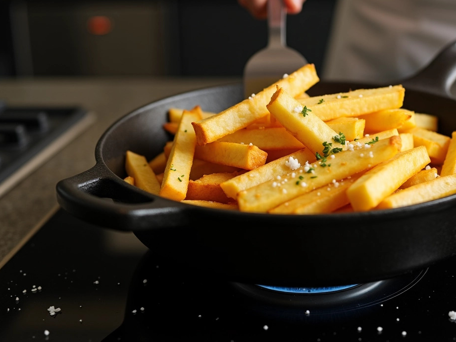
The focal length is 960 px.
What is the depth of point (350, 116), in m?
0.683
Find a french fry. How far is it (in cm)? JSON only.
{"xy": [316, 177], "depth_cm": 59.8}
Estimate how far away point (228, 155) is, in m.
0.647
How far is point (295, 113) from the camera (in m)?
0.634
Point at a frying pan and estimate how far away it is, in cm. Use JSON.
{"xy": [306, 235], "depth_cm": 55.4}
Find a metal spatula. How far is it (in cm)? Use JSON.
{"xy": [275, 47], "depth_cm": 83.0}
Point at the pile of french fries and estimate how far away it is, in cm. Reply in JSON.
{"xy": [308, 155], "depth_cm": 65.0}
